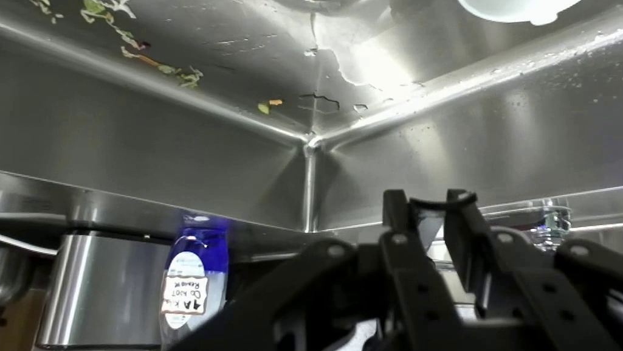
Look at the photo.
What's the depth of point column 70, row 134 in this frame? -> Depth: 54.1 cm.
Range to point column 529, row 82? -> The camera is 49.1 cm from point column 529, row 82.
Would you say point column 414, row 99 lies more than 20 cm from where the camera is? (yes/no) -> yes
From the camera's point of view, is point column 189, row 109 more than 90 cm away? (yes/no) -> no
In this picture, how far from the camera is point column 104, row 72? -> 57.1 cm from the camera.
